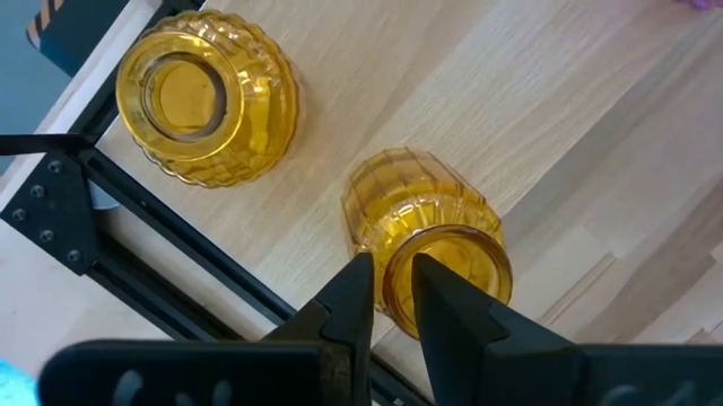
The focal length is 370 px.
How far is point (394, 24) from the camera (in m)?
0.19
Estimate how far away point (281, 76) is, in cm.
13.0
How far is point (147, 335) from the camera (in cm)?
26.2
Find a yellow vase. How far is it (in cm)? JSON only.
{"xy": [207, 89], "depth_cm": 10.8}
